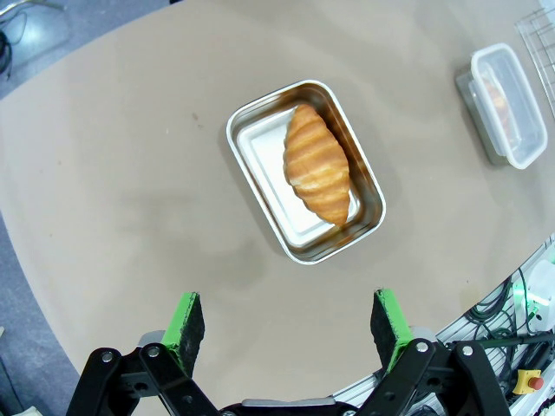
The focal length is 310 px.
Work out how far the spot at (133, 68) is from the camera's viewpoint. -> 34.3 centimetres
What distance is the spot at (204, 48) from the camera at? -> 35.4 centimetres
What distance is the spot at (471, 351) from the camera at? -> 8.4 centimetres
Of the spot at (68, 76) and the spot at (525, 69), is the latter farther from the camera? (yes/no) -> yes
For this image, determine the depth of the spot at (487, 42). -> 41.6 centimetres
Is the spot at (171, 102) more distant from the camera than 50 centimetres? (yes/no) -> no
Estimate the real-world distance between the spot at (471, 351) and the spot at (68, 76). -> 48.0 centimetres
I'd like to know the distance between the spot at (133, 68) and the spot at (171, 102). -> 7.3 centimetres
